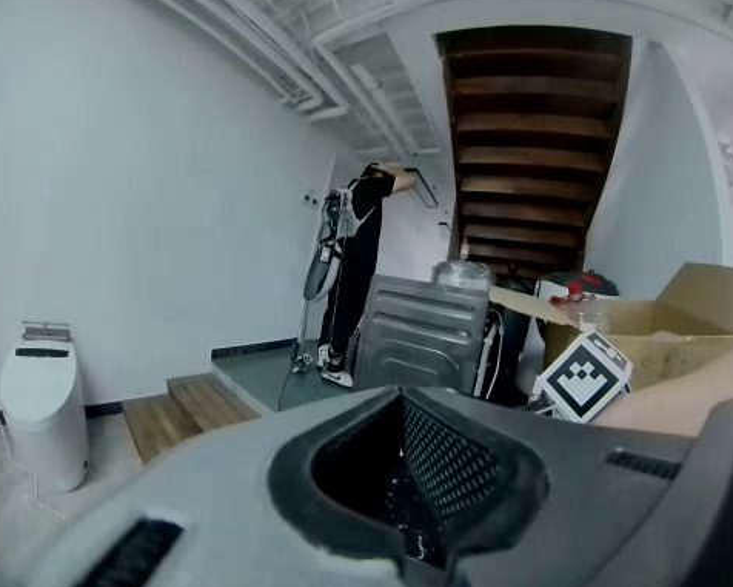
The camera is separated from pixel (525, 171) by 5.0 feet.
Comparing how far pixel (279, 262) and pixel (556, 171) are from the camera, the farther is pixel (279, 262).
Pixel (567, 230) and pixel (602, 213) sit about 1.3 feet from each other.
The picture puts pixel (602, 213) at a depth of 4.7 feet.
From the viewpoint of this photo, pixel (567, 230) is 5.8 feet away.
The distance from the camera to pixel (495, 105) is 4.1 feet.
Pixel (293, 254) sits 7.4 feet from the camera.
